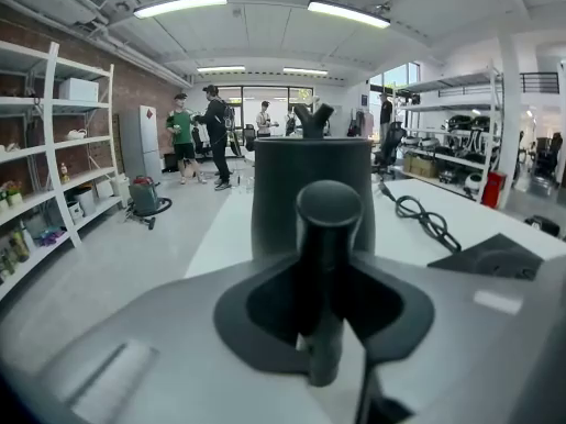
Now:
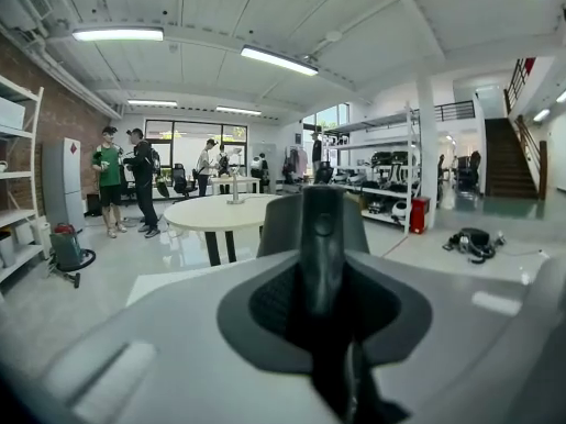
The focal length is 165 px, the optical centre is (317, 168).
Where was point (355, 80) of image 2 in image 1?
[430, 35]
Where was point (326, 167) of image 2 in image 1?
[398, 128]
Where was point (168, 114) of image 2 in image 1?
[236, 80]
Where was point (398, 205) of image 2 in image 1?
[472, 177]
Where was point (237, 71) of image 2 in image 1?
[303, 30]
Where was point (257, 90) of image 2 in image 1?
[323, 49]
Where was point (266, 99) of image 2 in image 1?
[333, 58]
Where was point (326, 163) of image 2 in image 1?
[398, 123]
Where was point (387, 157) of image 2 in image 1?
[466, 121]
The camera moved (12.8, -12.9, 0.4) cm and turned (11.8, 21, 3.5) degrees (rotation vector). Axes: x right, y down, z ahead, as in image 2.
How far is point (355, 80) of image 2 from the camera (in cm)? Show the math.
In image 1: (430, 35)
Lens distortion: too large to triangulate
Depth ≈ 327.0 cm
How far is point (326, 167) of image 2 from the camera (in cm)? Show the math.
In image 1: (398, 128)
Lens distortion: too large to triangulate
Depth ≈ 304.2 cm
